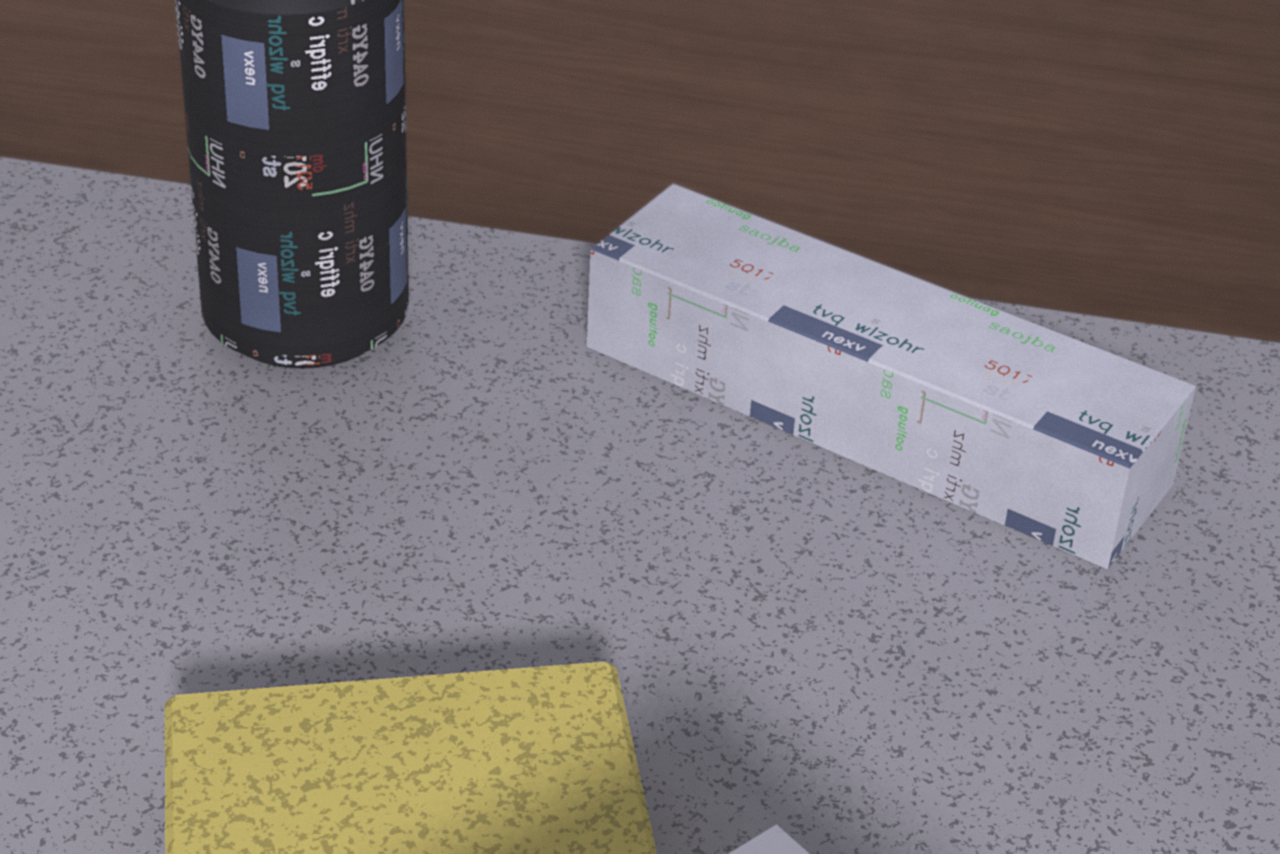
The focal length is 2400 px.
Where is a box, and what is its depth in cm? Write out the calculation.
Pixel: (890, 371)
Opposite edges: (590, 259), (1172, 485)
Span in the image = √((1172 - 590)² + (485 - 259)²) = 624 px
Real span ≈ 18.9 cm
Distance from the camera = focal length · real span / span in the image = 2400 · 18.9 / 624 = 72.7 cm
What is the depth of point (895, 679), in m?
0.654
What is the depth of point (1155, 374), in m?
0.704
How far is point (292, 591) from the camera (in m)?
0.671
